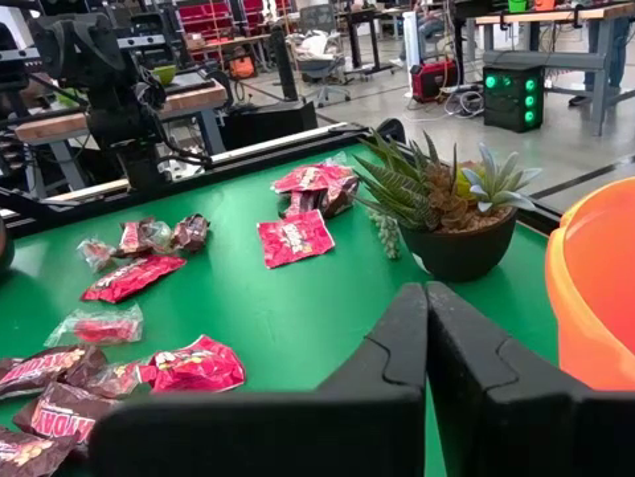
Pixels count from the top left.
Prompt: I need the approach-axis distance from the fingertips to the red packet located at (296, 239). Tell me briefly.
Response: 33cm more.

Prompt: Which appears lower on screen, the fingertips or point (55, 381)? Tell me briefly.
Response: In the picture, point (55, 381) appears lower than the fingertips.

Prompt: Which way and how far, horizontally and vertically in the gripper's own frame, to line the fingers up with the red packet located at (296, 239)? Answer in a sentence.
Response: In the gripper's own frame, pointing the fingers straight at the red packet located at (296, 239) calls for a shift of 10cm to the left and 11cm down.

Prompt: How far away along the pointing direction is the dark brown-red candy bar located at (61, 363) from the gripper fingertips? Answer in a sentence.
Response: It's 16cm.

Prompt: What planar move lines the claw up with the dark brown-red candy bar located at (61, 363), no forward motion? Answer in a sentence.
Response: Move 24cm to the left and 14cm down to align with the dark brown-red candy bar located at (61, 363).

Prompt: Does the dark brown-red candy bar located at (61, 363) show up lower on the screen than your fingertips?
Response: Yes.

